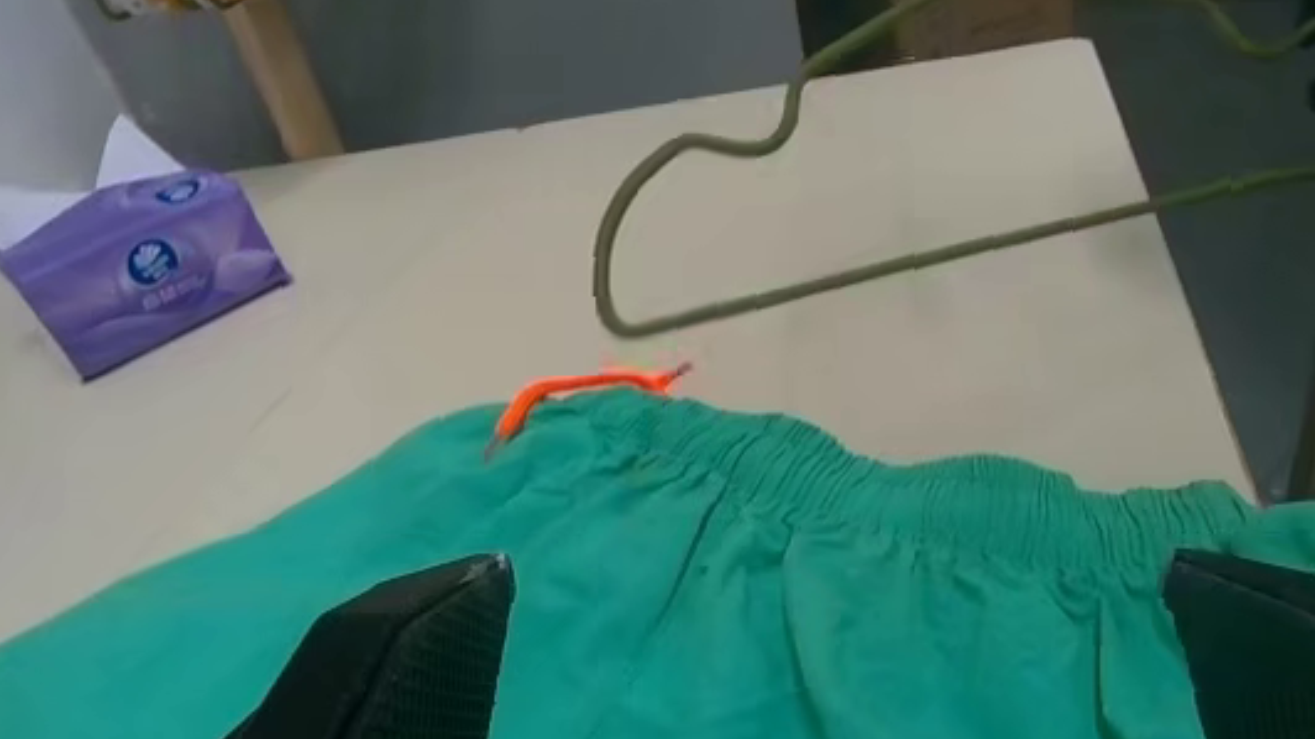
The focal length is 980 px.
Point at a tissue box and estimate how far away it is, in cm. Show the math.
Position in the image: (144, 260)
Endpoints: (35, 313), (250, 208)
Size in pixels = sqrt((250 - 35)**2 + (313 - 208)**2) = 239 px
Physical size ~ 11.7 cm
Distance = focal length * physical size / size in pixels = 980 * 11.7 / 239 = 48.0 cm
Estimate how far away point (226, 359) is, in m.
0.478
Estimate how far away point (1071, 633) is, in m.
0.213
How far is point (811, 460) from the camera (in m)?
0.271
